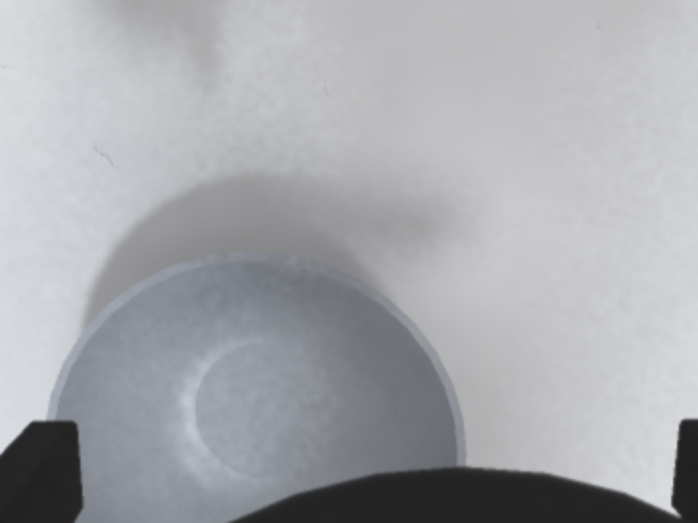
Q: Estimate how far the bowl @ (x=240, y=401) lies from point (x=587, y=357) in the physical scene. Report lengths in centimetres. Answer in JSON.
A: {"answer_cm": 13.8}
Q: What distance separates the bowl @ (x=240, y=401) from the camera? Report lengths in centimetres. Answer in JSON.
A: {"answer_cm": 25.8}
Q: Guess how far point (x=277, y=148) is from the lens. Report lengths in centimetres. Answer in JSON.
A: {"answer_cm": 24.5}
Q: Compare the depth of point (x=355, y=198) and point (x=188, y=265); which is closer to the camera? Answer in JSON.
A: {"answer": "point (x=188, y=265)"}
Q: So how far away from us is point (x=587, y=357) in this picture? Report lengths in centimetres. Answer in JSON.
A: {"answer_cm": 26.3}
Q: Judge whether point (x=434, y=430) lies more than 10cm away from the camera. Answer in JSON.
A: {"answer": true}
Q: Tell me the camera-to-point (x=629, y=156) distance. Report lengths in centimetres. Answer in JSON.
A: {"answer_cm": 24.9}
